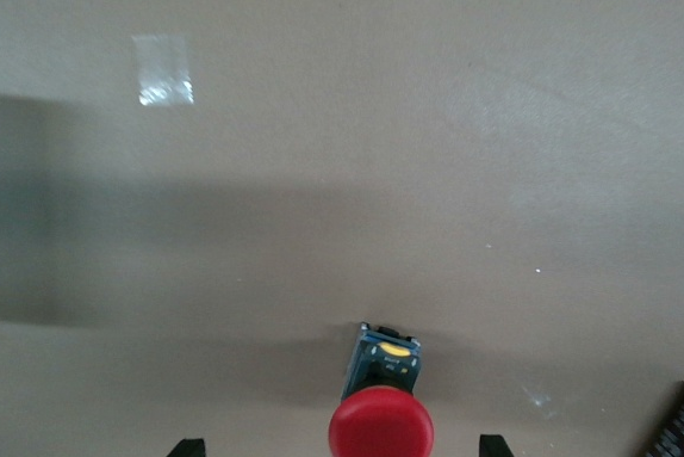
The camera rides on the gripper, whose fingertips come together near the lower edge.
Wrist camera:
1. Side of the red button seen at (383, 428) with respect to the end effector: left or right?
Right.
